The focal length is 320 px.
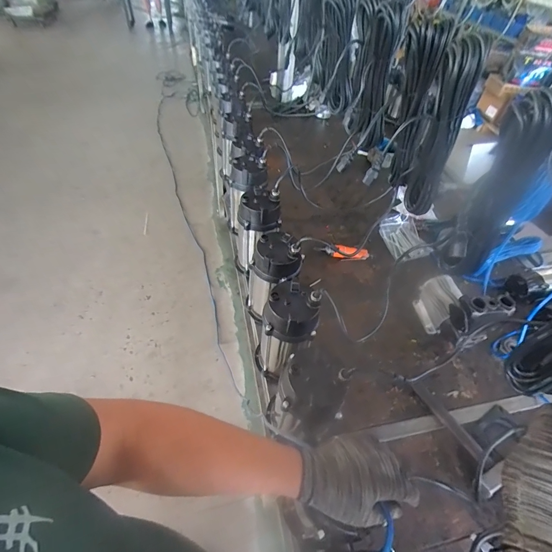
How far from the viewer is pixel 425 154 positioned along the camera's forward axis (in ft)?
2.207

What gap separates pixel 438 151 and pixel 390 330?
0.486m

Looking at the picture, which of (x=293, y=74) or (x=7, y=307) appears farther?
(x=7, y=307)

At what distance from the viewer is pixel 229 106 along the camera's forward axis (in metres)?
1.324

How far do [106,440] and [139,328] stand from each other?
1473mm

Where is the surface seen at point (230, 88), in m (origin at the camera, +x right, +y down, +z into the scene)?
(-0.201, -0.837, 1.435)

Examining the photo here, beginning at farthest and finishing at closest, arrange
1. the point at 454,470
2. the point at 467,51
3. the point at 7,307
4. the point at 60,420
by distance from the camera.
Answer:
the point at 7,307 → the point at 454,470 → the point at 467,51 → the point at 60,420

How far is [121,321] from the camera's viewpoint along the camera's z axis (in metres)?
1.741

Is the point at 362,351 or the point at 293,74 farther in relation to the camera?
the point at 293,74

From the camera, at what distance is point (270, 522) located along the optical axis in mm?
1244

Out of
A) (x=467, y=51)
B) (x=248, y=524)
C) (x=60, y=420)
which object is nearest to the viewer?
(x=60, y=420)

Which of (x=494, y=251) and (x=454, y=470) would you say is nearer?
(x=454, y=470)

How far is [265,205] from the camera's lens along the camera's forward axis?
0.896 m

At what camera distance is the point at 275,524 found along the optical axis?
124.0 cm

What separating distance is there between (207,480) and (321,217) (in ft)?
3.563

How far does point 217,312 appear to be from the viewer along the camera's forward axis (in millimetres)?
1844

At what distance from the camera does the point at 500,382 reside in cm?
85.6

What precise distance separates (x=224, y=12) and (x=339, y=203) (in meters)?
1.970

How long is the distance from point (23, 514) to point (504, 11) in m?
0.854

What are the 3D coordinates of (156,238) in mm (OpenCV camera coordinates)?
(-812, -257, 2182)

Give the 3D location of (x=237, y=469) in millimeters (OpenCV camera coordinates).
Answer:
(-50, 251, 417)

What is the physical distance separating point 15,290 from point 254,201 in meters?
1.788

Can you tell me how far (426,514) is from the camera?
2.138 ft
